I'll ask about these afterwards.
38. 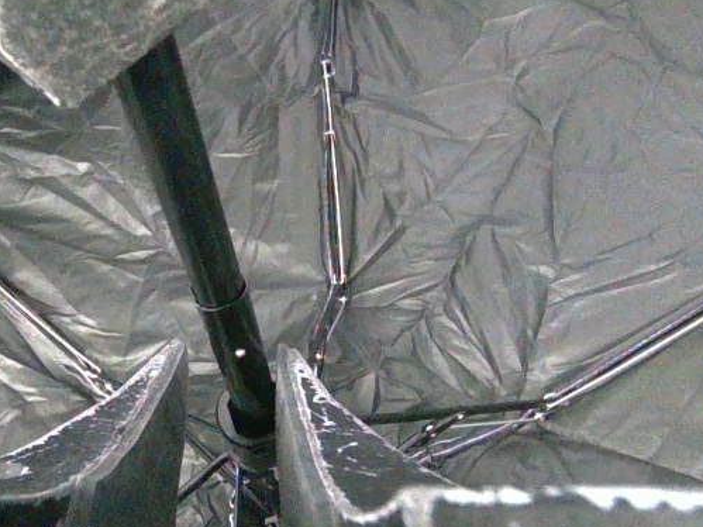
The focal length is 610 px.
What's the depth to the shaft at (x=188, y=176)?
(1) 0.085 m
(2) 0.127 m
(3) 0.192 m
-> 1
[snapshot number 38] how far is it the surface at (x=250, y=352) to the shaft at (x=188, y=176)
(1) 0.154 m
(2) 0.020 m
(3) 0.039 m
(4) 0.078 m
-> 3
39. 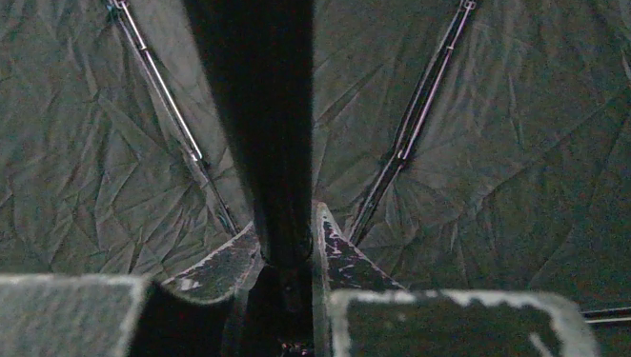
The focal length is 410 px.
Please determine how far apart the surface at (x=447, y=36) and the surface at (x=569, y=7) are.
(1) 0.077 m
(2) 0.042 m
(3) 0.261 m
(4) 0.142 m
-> 1
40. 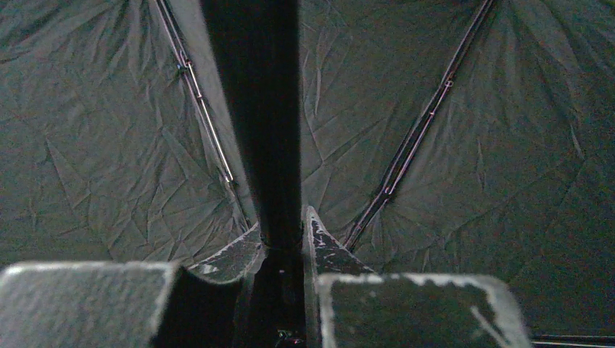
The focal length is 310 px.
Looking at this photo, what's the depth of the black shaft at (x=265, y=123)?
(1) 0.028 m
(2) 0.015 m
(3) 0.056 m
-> 3
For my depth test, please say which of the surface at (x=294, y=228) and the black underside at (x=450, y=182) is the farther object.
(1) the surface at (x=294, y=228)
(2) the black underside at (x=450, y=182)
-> 2
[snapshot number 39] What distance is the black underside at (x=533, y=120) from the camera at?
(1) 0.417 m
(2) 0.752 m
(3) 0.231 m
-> 3
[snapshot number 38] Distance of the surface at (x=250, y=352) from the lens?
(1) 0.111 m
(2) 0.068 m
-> 1
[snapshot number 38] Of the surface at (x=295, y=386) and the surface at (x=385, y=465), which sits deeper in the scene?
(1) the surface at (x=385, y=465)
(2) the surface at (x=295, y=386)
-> 2
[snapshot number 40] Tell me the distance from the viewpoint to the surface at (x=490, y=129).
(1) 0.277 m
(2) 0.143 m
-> 1
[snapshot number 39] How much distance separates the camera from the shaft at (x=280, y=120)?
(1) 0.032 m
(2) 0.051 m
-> 2
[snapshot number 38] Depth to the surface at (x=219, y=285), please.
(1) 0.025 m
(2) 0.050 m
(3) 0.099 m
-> 3
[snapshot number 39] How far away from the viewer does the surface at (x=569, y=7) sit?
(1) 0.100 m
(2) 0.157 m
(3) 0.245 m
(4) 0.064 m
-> 3
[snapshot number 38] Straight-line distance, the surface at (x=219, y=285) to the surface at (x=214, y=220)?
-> 0.012 m
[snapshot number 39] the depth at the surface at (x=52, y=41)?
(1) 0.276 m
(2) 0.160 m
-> 1
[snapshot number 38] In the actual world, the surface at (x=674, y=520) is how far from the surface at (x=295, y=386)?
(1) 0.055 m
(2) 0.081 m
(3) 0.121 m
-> 2
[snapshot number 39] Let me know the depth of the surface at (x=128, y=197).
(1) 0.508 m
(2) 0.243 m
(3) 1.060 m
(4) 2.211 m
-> 2
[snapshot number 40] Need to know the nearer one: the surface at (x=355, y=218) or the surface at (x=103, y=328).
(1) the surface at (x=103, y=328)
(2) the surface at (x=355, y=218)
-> 1
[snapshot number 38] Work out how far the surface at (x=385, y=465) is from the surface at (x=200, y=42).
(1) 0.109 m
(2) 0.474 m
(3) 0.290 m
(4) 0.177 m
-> 3
